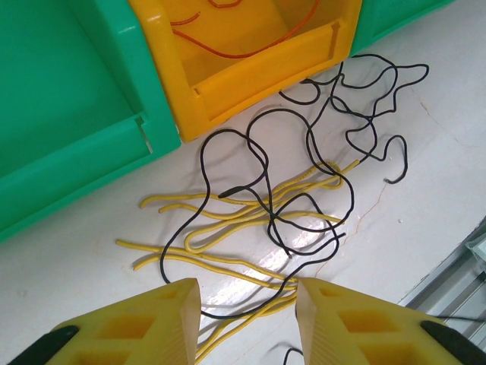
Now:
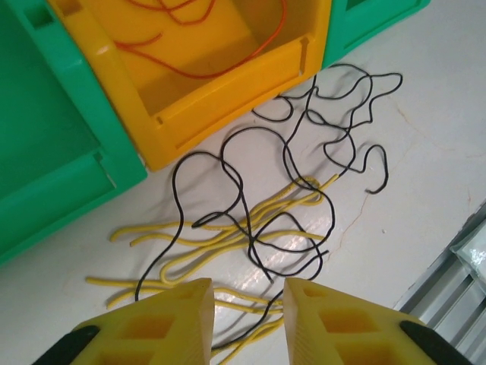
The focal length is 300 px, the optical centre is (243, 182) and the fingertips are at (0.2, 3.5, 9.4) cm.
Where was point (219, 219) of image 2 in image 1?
[243, 194]
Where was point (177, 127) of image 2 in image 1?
[212, 99]
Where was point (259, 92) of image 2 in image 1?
[290, 72]
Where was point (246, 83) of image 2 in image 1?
[279, 62]
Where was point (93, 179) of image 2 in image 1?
[132, 142]
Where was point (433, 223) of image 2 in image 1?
[449, 217]
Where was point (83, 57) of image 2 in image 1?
[138, 22]
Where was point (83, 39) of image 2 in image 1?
[140, 5]
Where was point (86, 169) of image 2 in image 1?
[128, 132]
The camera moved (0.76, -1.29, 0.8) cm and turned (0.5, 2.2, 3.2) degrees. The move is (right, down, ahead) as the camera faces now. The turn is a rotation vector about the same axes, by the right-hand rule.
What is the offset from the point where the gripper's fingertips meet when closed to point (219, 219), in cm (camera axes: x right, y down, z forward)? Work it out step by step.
In image 1: (243, 194)
Lens distortion: small
Without the rotation = (243, 194) rotated by (-0.5, -2.2, -3.2) degrees = (232, 197)
Shift in y = 197 − 219 = -22 px
Pixels from centre = 197 − 182 = 15 px
Depth = (focal length × move down − pixels from centre × move ahead) ÷ shift = (300 × (-1.29) − 15 × 0.8) ÷ (-22) = (-387 − 12) ÷ (-22) = -399 ÷ (-22) = 18.1 cm
Right of the camera = (x − centre x) × depth ÷ focal length = (219 − 243) × 18.1 ÷ 300 = -1.4 cm
Down from the camera = (y − centre y) × depth ÷ focal length = (219 − 182) × 18.1 ÷ 300 = 2.2 cm
Offset = (right, down, depth) − fingertips = (-1.4, 2.2, 18.1) − (0.2, 3.5, 9.4) = (-1.6, -1.3, 8.7) cm
Between the fingers? no
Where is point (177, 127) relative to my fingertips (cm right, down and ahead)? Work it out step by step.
In image 1: (212, 99)
Lens distortion: small
Without the rotation = (212, 99) rotated by (-0.5, -2.2, -3.2) degrees = (196, 104)
Shift in y = 104 − 127 = -23 px
Pixels from centre = 104 − 182 = -78 px
Depth = (focal length × move down − pixels from centre × move ahead) ÷ shift = (300 × (-1.29) − (-78) × 0.8) ÷ (-23) = (-387 − (-62.4)) ÷ (-23) = -324.6 ÷ (-23) = 14.1 cm
Right of the camera = (x − centre x) × depth ÷ focal length = (177 − 243) × 14.1 ÷ 300 = -3.1 cm
Down from the camera = (y − centre y) × depth ÷ focal length = (127 − 182) × 14.1 ÷ 300 = -2.6 cm
Offset = (right, down, depth) − fingertips = (-3.1, -2.6, 14.1) − (0.2, 3.5, 9.4) = (-3.3, -6.1, 4.7) cm
Between the fingers? no
